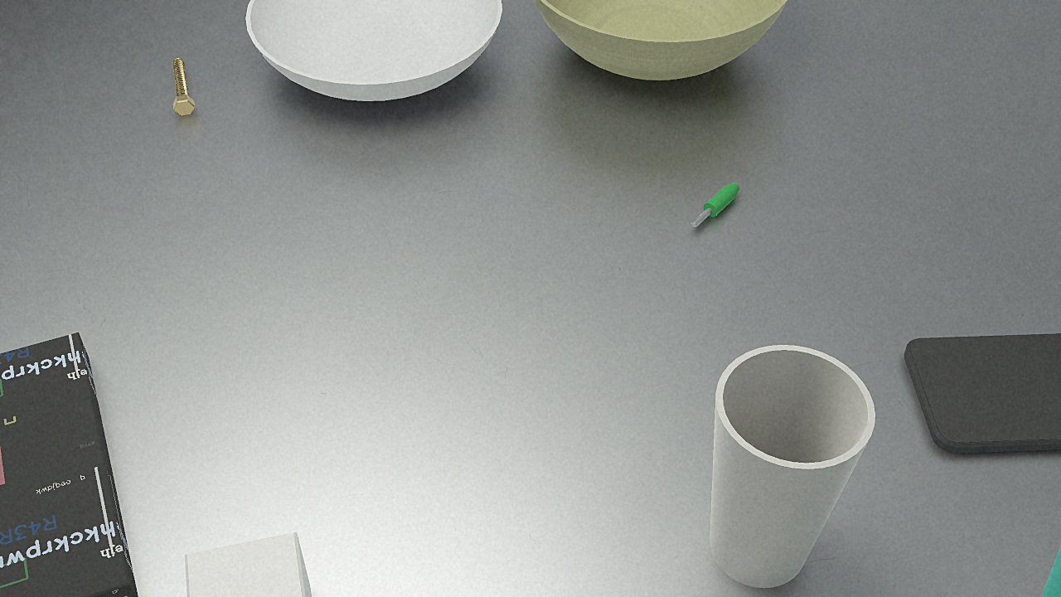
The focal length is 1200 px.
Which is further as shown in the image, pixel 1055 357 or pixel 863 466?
pixel 1055 357

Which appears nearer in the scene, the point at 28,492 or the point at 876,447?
the point at 28,492

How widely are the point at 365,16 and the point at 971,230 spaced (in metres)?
0.46

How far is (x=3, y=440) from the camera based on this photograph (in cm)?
60.1

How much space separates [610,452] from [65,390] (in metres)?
0.29

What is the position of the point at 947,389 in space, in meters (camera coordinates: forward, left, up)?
(0.645, -0.225, -0.049)

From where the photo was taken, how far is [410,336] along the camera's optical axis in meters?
0.68

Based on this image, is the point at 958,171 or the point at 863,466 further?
the point at 958,171

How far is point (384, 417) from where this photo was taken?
0.64 metres

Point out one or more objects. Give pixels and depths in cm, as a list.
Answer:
- bolt (182,95): 81.4 cm
- plug (718,202): 74.6 cm

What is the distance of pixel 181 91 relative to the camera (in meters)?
0.82

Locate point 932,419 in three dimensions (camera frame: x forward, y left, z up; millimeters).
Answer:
(632, -212, -64)

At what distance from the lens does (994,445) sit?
62.1cm

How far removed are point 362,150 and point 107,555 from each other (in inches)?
13.16

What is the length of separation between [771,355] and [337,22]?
1.616ft

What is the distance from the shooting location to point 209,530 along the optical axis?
0.59m

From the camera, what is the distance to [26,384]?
626mm

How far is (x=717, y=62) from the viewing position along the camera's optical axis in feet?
2.64
